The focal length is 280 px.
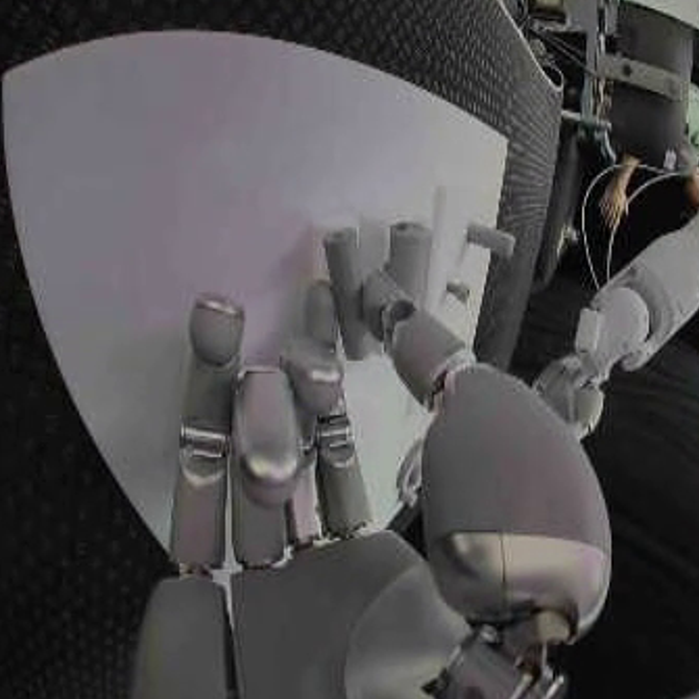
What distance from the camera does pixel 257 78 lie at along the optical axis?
86 mm

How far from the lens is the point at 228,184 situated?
0.094m

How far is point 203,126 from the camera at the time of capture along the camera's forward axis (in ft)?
0.262

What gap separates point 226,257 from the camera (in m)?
0.103

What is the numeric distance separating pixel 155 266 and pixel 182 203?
0.020m

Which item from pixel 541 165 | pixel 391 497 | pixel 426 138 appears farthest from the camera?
pixel 541 165

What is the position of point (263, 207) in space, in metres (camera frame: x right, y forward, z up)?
(-0.035, 0.107, 0.047)

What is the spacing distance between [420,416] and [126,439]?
0.273m

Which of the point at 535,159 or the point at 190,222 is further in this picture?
the point at 535,159

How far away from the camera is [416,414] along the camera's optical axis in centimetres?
29.2

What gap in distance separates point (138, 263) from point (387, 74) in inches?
5.48

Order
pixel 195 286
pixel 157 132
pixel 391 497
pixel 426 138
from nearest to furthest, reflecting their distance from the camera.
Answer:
pixel 157 132, pixel 195 286, pixel 426 138, pixel 391 497

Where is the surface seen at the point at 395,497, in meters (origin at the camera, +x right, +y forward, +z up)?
(0.057, 0.330, -0.150)

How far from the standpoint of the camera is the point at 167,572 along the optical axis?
11.9cm

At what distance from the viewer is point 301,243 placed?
4.94 inches

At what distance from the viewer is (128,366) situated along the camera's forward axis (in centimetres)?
8.5

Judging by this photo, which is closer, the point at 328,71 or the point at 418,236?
the point at 328,71

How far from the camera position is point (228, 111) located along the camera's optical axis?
84 mm

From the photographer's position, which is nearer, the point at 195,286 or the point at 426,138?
the point at 195,286

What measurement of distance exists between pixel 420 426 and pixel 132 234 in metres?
0.304

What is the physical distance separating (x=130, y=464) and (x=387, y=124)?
180 millimetres

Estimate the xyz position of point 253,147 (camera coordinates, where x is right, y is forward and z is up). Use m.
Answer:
(-0.038, 0.095, 0.063)

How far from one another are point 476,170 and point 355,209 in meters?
0.156
